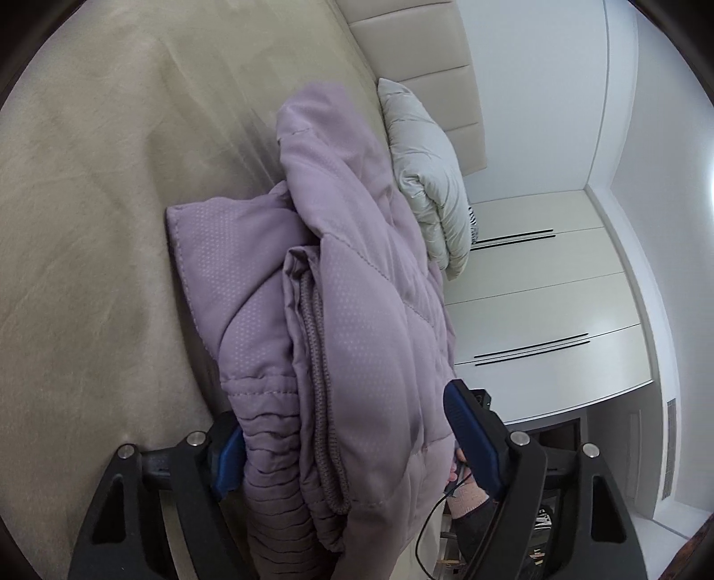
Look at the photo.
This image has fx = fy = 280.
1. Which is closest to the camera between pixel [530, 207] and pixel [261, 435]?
Pixel [261, 435].
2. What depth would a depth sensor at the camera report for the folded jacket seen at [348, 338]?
Around 82 mm.
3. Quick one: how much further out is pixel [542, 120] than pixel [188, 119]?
Around 1244 mm.
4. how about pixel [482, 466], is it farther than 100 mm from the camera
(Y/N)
N.
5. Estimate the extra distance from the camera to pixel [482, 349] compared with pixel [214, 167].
Around 1756 mm.
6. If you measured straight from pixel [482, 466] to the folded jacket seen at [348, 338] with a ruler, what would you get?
Around 59 mm.
